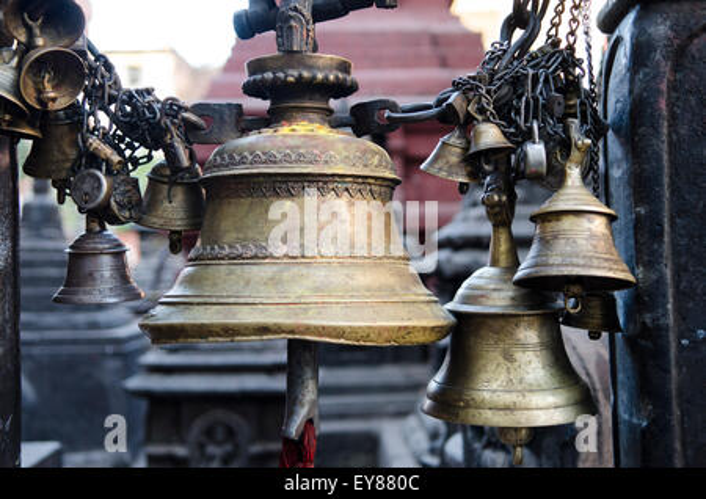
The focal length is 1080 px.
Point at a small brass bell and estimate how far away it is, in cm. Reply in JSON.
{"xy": [507, 356], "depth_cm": 108.9}
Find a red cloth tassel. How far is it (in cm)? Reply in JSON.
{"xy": [300, 449], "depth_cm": 105.5}
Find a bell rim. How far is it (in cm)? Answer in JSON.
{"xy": [510, 415], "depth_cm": 106.0}
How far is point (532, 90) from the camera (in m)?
1.06
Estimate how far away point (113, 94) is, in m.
1.09
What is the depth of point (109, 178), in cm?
108.7
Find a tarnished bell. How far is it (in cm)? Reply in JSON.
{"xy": [295, 226], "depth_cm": 100.8}
